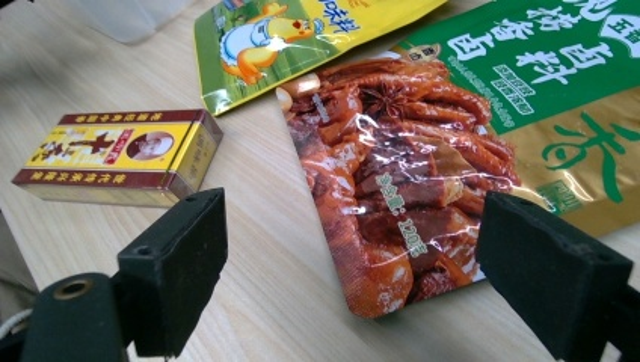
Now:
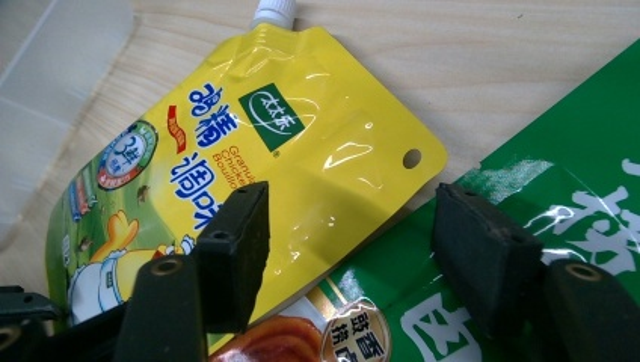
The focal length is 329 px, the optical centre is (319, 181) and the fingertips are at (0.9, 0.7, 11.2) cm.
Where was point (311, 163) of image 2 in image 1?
out of view
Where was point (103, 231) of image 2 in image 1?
[258, 10]
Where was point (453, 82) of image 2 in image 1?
out of view
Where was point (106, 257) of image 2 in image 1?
[259, 20]
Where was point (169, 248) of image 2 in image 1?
[305, 21]
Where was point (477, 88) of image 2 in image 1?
out of view
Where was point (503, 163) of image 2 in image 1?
out of view
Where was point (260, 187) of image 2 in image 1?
out of view
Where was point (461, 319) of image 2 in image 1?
[479, 40]
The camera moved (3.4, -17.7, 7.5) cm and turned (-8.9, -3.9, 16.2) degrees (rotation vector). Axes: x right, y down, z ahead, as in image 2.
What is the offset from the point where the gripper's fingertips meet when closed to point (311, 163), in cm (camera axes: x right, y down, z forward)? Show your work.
Match in image 1: out of view, so can't triangulate
Depth by eye: about 13.3 cm
Right of the camera = (x - centre x) * depth / focal length = (311 - 319) * 13.3 / 329 = -0.3 cm
Down from the camera = (y - centre y) * depth / focal length = (163 - 181) * 13.3 / 329 = -0.7 cm
Offset = (right, down, depth) - fingertips = (-0.3, -0.7, 13.3) - (0.9, 0.7, 11.2) = (-1.2, -1.4, 2.1) cm
If I closed now, would that point be between the fingertips? no
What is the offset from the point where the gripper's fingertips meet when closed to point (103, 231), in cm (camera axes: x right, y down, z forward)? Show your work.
Match in image 1: (258, 10)
Lens distortion: small
Without the rotation = (258, 10) rotated by (8.9, 3.9, -16.2) degrees = (220, -33)
Parallax in y = -33 - 231 = -264 px
Pixels from centre = -33 - 181 = -214 px
Depth = (focal length * move down - pixels from centre * move ahead) / parallax = (329 * (-17.7) - (-214) * 7.5) / (-264) = (-5823.3 - (-1605)) / (-264) = -4218.3 / (-264) = 16.0 cm
Right of the camera = (x - centre x) * depth / focal length = (103 - 319) * 16.0 / 329 = -10.5 cm
Down from the camera = (y - centre y) * depth / focal length = (231 - 181) * 16.0 / 329 = 2.4 cm
Offset = (right, down, depth) - fingertips = (-10.5, 2.4, 16.0) - (0.9, 0.7, 11.2) = (-11.4, 1.7, 4.8) cm
If I closed now, would that point be between the fingertips? no
